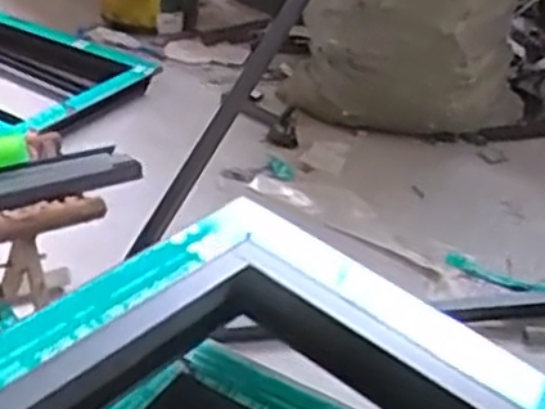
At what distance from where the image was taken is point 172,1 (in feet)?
8.242

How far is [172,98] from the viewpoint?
2.083 m

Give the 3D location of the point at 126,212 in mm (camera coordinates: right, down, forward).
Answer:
(-294, 15, 1750)

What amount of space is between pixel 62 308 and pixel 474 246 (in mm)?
1134

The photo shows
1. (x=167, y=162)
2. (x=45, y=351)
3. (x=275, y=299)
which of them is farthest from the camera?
(x=167, y=162)

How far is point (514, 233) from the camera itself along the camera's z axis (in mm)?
1677

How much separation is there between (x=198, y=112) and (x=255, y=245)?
130.9 centimetres

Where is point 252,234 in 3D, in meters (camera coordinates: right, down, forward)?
(-0.017, 0.025, 0.741)

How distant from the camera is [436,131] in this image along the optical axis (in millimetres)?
1918

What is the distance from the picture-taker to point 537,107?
2.092 m

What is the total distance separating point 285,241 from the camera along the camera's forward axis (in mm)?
738

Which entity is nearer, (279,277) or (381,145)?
(279,277)

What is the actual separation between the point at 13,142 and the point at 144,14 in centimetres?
119.0

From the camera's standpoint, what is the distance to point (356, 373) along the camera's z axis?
26.47 inches

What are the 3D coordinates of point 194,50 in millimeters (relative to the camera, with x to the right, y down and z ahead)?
(-208, -410, 2292)

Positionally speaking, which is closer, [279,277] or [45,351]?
[45,351]

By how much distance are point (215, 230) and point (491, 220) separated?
1.090 meters

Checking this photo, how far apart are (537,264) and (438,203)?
0.828ft

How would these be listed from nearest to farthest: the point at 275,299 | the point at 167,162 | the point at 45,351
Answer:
the point at 45,351
the point at 275,299
the point at 167,162

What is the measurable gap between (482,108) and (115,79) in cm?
83.6

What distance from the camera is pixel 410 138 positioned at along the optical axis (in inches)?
76.63

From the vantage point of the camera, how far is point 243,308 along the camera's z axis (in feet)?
2.345
